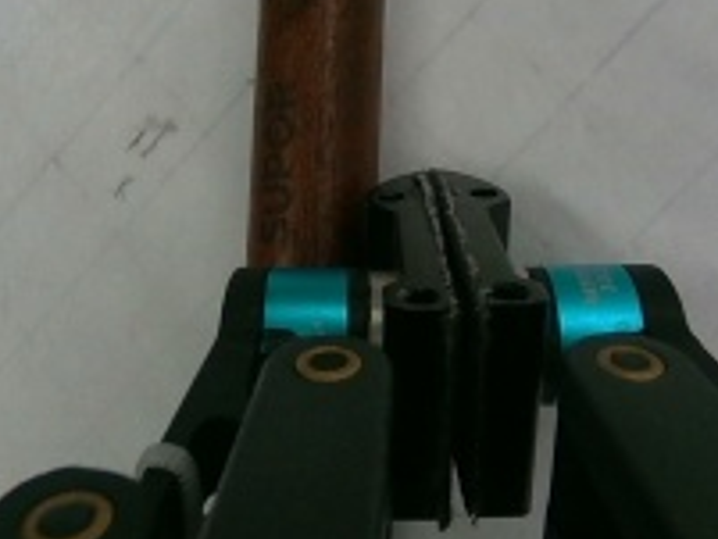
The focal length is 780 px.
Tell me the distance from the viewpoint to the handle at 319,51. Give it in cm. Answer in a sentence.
The handle at 319,51 appears at a camera distance of 10.3 cm.
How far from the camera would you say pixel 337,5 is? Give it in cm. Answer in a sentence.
Looking through the camera, pixel 337,5 is about 10.3 cm away.
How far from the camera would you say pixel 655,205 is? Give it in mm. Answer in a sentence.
Pixel 655,205 appears at a camera distance of 103 mm.
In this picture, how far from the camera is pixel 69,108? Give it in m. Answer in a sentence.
Pixel 69,108 has a depth from the camera of 0.133 m.
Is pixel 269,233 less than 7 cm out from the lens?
No
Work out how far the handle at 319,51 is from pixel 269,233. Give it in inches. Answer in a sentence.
Measured point to point, the handle at 319,51 and pixel 269,233 are 1.1 in apart.
